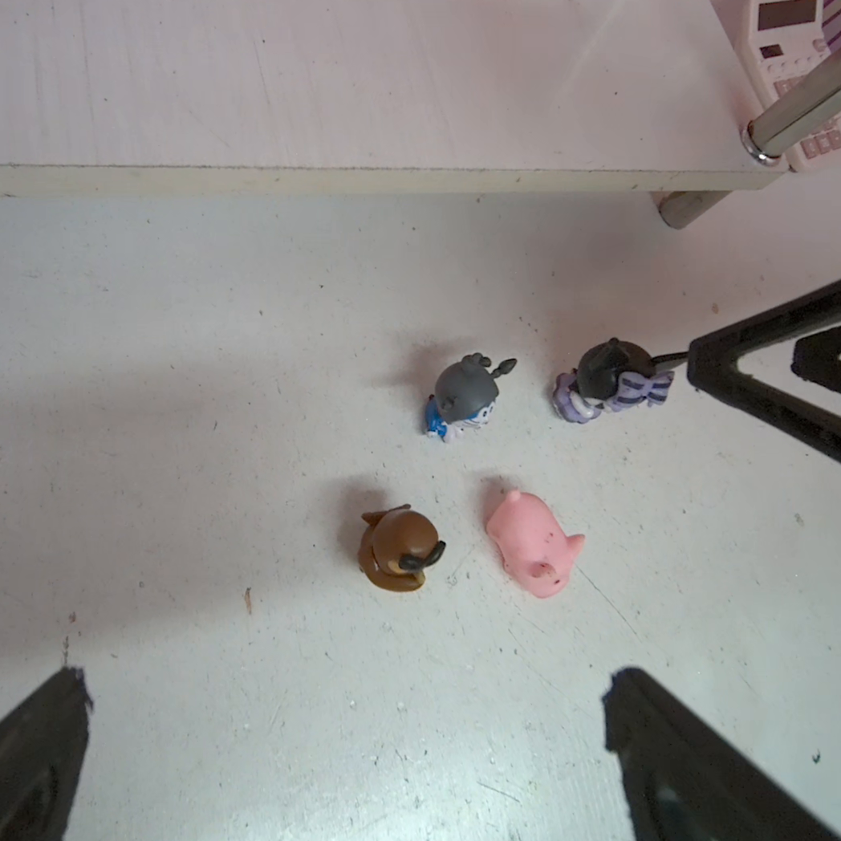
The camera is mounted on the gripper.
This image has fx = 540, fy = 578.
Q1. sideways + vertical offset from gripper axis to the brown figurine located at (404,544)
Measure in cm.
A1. right: 2.3, down: 5.4

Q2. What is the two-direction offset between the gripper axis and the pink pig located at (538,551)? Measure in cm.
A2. right: 8.7, down: 8.2

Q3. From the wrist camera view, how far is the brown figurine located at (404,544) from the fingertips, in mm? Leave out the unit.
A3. 116

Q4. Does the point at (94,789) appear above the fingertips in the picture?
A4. no

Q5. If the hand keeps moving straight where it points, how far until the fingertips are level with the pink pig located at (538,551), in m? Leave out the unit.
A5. 0.127

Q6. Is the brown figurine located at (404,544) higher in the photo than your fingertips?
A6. yes

